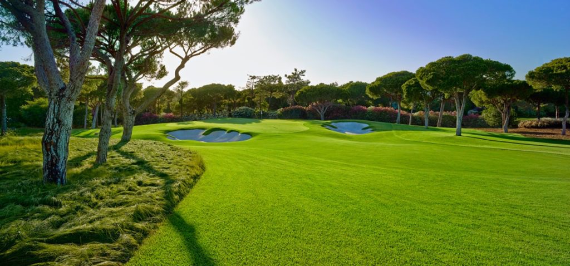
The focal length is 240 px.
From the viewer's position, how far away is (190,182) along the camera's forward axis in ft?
17.7

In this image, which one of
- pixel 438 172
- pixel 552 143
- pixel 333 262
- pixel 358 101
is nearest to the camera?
pixel 333 262

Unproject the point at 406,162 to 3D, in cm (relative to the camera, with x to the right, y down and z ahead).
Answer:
(485, 119, 941)

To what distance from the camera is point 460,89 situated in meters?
20.7

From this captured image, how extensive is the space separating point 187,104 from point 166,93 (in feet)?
22.3

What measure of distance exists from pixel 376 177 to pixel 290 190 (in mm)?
2639

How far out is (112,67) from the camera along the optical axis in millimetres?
9820

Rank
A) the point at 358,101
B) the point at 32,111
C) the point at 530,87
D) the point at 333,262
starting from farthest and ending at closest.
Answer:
the point at 358,101 > the point at 32,111 > the point at 530,87 > the point at 333,262

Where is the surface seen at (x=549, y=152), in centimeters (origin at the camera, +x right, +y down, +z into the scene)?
(1414, 103, 1261)

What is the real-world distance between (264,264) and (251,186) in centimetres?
283

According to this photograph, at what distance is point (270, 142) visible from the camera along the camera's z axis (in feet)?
54.9

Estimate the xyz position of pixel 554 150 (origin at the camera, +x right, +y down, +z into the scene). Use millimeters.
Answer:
(15273, 995, 13398)

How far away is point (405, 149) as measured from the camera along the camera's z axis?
12.5 metres

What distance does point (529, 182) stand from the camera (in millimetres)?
6094

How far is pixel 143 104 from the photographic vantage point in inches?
559

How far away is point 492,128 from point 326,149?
35754 millimetres

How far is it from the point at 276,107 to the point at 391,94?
118 feet

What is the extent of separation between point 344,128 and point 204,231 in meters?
29.0

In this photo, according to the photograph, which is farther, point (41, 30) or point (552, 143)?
point (552, 143)

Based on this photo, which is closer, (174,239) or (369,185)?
(174,239)

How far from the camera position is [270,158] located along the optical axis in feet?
29.8

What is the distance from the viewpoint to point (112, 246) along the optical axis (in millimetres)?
2701
